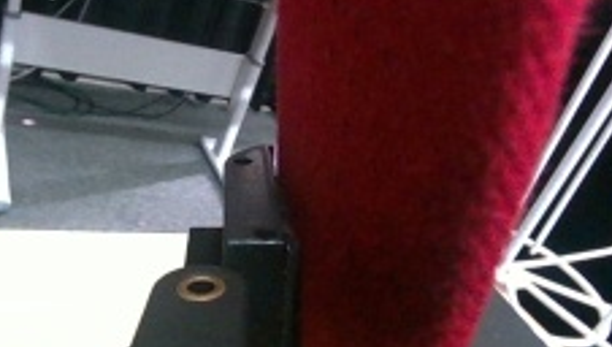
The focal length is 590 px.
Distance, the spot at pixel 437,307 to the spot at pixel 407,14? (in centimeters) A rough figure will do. 3 centimeters
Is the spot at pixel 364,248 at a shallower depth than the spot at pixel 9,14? yes
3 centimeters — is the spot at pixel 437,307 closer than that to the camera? no
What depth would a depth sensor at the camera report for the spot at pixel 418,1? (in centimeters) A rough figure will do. 5 centimeters
